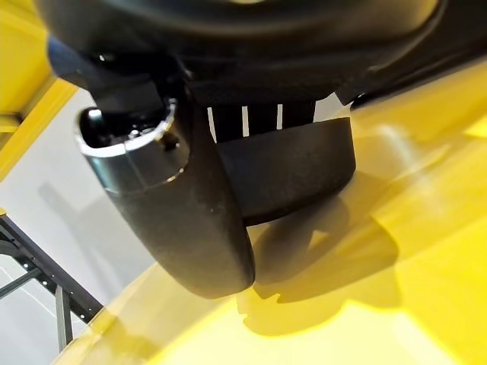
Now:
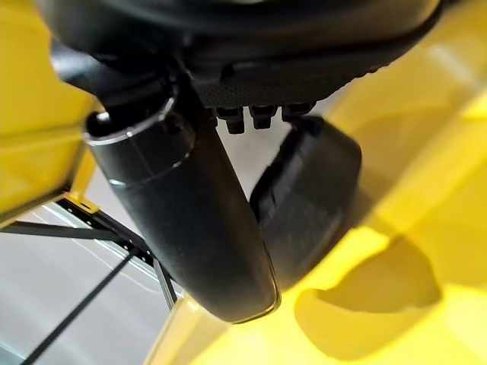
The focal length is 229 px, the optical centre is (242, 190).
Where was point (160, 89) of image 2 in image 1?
on the gripper
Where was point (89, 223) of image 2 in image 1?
out of view
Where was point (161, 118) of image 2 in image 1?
moved
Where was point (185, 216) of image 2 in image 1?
on the gripper
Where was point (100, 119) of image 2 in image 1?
on the gripper
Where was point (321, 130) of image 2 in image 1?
moved
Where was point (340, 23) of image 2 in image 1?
on the gripper
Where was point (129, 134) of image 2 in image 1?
moved
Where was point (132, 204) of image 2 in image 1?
on the gripper
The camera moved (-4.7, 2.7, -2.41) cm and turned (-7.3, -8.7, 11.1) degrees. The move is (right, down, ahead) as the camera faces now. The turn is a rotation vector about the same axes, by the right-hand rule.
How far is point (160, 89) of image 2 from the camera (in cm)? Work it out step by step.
In image 1: it moves with the camera, so can't triangulate
Depth ≈ 5.1 cm
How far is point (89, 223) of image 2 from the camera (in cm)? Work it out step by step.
In image 1: out of view, so can't triangulate
Depth ≈ 60.7 cm
